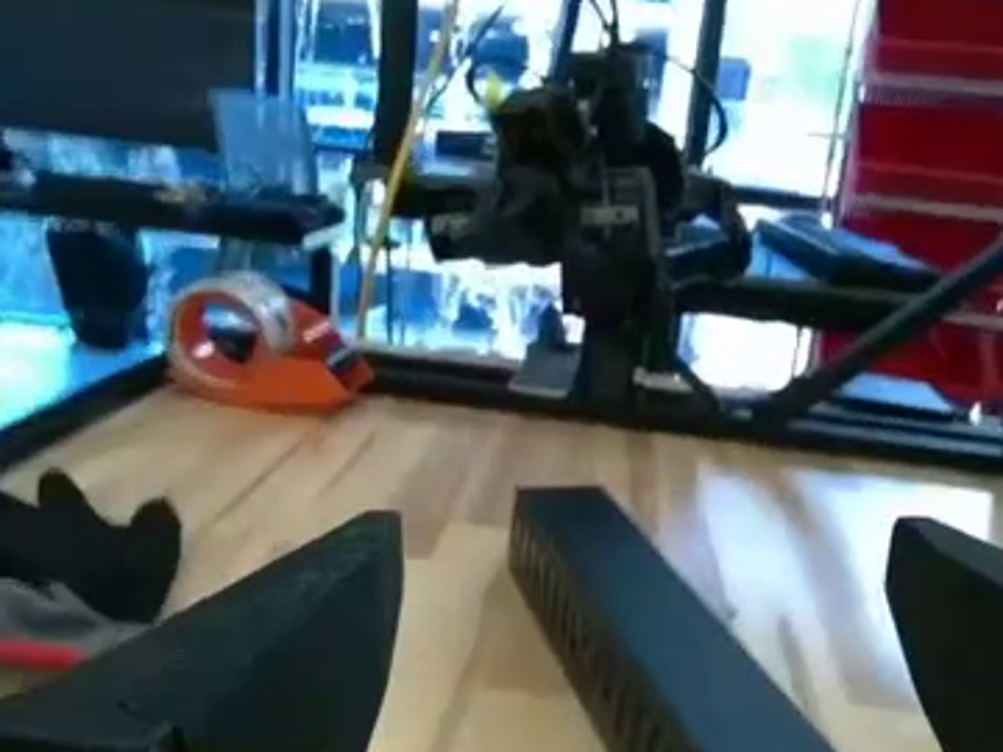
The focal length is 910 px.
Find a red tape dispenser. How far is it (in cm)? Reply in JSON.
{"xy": [263, 355], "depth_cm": 69.9}
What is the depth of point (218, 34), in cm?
303.3
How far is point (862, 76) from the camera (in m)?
3.008
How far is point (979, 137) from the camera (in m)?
3.050
